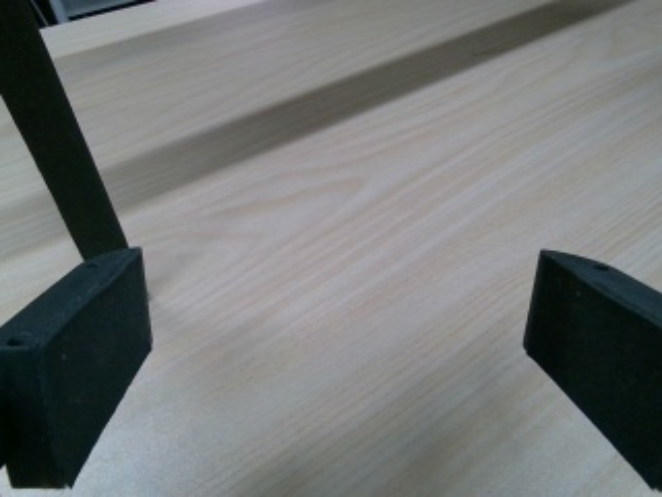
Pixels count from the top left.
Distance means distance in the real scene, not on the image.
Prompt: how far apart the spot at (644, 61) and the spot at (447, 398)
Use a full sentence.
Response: The vector from the spot at (644, 61) to the spot at (447, 398) has a length of 33.6 centimeters.

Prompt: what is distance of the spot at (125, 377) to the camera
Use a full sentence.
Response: The z-distance from the camera to the spot at (125, 377) is 8.5 centimeters.

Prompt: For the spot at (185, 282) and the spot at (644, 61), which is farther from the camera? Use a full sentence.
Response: Between the spot at (185, 282) and the spot at (644, 61), the one lying at greater depth is the spot at (644, 61).

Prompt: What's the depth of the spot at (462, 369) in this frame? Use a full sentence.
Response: Measured from the camera, the spot at (462, 369) is 16.7 centimeters away.

